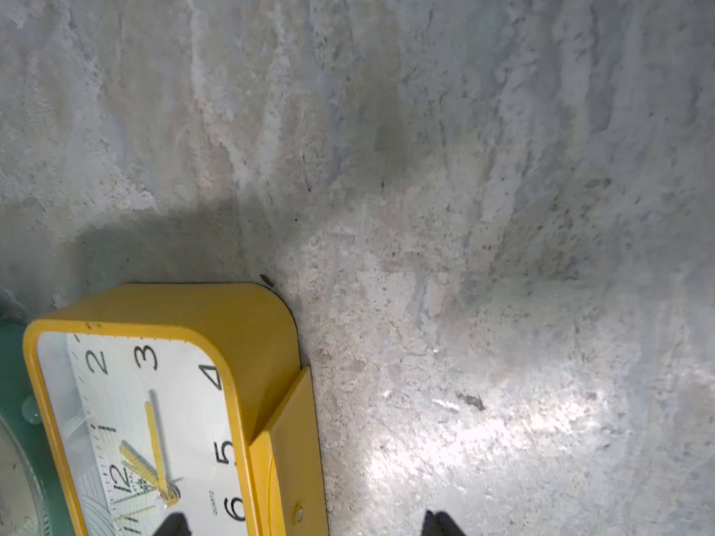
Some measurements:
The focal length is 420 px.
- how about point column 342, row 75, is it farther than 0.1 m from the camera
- Yes
